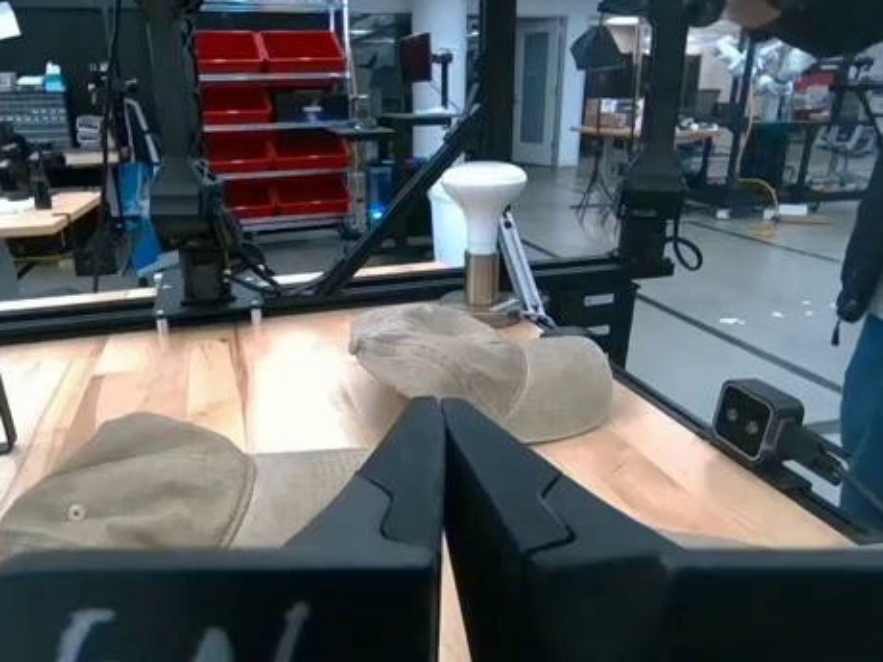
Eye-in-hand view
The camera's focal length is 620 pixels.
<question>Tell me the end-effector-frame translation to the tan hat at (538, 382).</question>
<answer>Right 10.6 cm / down 15.4 cm / forward 34.3 cm</answer>
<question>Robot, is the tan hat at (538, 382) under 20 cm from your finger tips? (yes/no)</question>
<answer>No</answer>
